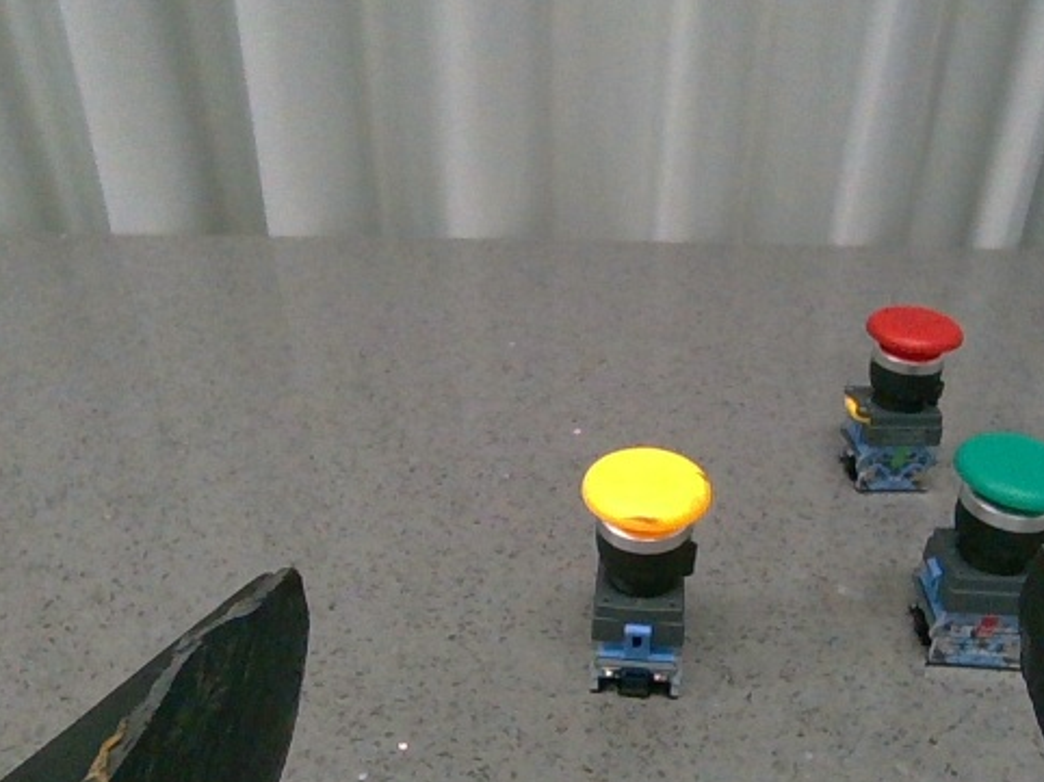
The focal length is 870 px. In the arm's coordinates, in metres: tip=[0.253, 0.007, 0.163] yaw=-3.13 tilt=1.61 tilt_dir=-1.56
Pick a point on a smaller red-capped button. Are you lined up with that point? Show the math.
Smaller red-capped button: at (902, 395)
Going straight down, the gripper lands: below the picture
Gap right in the picture ~ 0.135 m
Gap up in the picture ~ 0.242 m
Picture right, in the arm's axes = (cos(yaw), sin(yaw)) = (cos(-3.13), sin(-3.13)) = (-1.000, -0.012)
Picture up, in the arm's axes = (-sin(yaw), cos(yaw)) = (0.012, -1.000)
Move = gap right * picture right + gap up * picture up = 0.135 * (-1.000, -0.012) + 0.242 * (0.012, -1.000) = (-0.132, -0.244) m
Target = tip + move = (0.253, 0.007) + (-0.132, -0.244) = (0.121, -0.237) m
Distance to move = sqrt((-0.132)**2 + (-0.244)**2) = 0.277 m
Lined up (within 0.02 m)? 0.277 >= 0.02, so no
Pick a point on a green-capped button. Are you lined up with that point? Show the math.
Green-capped button: at (1003, 549)
Going straight down, the gripper lands: below the picture
Gap right in the picture ~ 0.130 m
Gap up in the picture ~ 0.136 m
Picture right, in the arm's axes = (cos(yaw), sin(yaw)) = (cos(-3.13), sin(-3.13)) = (-1.000, -0.012)
Picture up, in the arm's axes = (-sin(yaw), cos(yaw)) = (0.012, -1.000)
Move = gap right * picture right + gap up * picture up = 0.130 * (-1.000, -0.012) + 0.136 * (0.012, -1.000) = (-0.128, -0.138) m
Target = tip + move = (0.253, 0.007) + (-0.128, -0.138) = (0.125, -0.131) m
Distance to move = sqrt((-0.128)**2 + (-0.138)**2) = 0.188 m
Lined up (within 0.02 m)? 0.188 >= 0.02, so no
